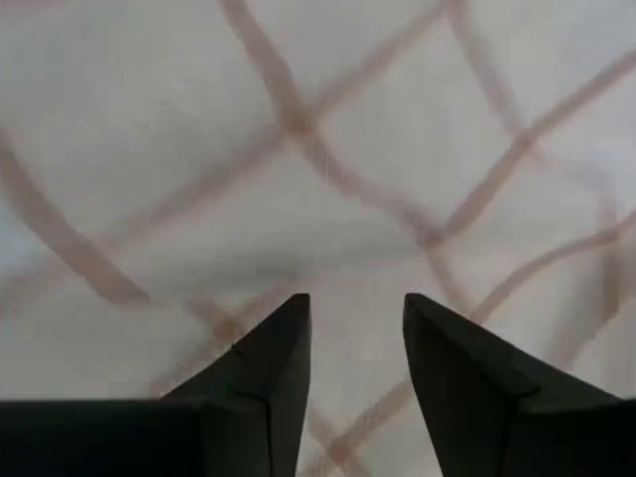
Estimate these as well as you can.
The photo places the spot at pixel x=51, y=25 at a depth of 9 cm.
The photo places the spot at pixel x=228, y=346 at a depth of 11 cm.
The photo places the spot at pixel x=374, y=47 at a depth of 11 cm.
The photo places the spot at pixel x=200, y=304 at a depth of 11 cm.
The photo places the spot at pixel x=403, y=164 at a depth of 12 cm.
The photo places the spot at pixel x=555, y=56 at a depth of 13 cm.
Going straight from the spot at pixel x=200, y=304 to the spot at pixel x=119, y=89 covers 5 cm.
